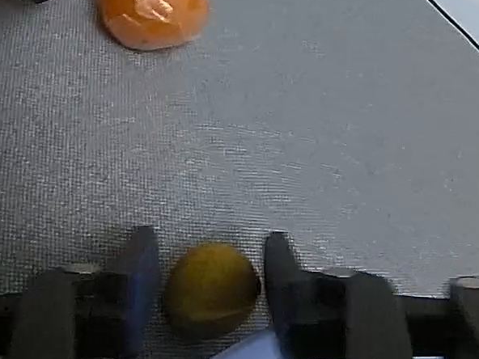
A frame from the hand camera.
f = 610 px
gripper opening for the yellow-green round fruit (cm): 2.8
